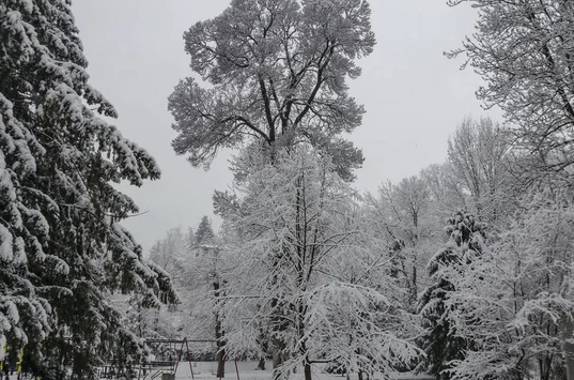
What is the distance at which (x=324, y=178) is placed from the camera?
1124 cm

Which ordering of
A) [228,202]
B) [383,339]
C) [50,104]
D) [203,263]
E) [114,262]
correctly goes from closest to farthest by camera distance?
[50,104]
[114,262]
[383,339]
[228,202]
[203,263]

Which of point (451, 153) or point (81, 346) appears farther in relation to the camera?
point (451, 153)

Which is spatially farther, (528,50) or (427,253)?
(427,253)

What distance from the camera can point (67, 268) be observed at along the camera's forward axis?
24.4 ft

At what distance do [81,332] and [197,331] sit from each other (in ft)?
77.6

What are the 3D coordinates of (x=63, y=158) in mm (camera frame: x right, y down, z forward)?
(-3594, -499, 8140)

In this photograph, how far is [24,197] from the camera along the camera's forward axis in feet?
25.3

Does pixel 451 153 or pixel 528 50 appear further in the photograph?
pixel 451 153

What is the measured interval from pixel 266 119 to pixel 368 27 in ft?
16.0

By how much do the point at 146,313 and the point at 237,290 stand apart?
72.0 ft

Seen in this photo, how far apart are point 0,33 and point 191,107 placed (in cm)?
1044

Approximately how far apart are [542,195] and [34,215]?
10.2 m

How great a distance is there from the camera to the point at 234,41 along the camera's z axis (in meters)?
17.3

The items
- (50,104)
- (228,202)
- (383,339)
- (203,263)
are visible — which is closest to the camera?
(50,104)

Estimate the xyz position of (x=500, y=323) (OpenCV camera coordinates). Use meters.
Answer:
(4.52, 2.83, 10.47)

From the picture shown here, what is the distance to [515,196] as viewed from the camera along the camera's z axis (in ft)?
32.0

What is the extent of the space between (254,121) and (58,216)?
10964mm

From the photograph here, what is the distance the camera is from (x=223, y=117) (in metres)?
17.4

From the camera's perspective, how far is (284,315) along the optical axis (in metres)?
10.5

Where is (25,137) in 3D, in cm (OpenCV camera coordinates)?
(-382, -76, 739)

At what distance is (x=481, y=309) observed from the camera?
10524 mm

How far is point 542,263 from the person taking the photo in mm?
10560
